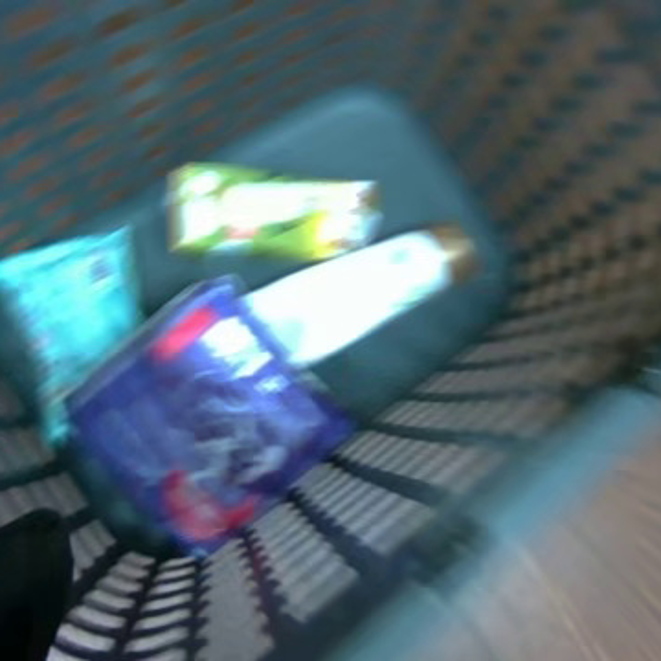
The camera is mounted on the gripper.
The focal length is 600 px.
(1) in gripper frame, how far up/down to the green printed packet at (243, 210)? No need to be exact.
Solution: The TCP, moving up or down in the gripper's own frame to center on the green printed packet at (243, 210), needs to go 3 cm down.
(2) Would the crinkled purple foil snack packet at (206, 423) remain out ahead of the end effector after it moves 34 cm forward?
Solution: No.
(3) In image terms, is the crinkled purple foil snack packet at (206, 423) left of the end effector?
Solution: Yes.
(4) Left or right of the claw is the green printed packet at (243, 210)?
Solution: Going by the photo, left.
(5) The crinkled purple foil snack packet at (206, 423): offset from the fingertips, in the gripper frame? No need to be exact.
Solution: Move 10 cm left, 12 cm down and 21 cm forward.
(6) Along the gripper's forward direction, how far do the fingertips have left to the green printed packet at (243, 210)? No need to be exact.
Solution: Looks like 33 cm.
